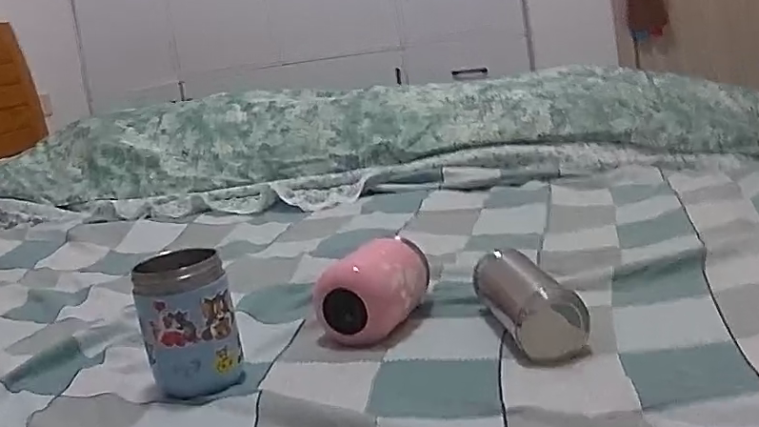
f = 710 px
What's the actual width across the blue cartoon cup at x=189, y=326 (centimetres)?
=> 7.9
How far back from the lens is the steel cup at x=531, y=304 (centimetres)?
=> 54.8
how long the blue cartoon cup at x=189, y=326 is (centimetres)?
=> 13.0
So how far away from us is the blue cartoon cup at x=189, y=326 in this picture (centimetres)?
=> 57.0
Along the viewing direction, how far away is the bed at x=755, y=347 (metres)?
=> 0.462
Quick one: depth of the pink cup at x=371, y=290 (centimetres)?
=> 62.4
